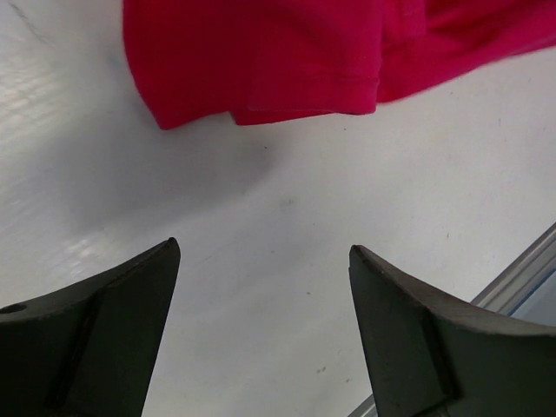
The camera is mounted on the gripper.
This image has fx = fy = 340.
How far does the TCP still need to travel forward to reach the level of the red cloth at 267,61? 51mm
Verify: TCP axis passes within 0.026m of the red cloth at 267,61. nope
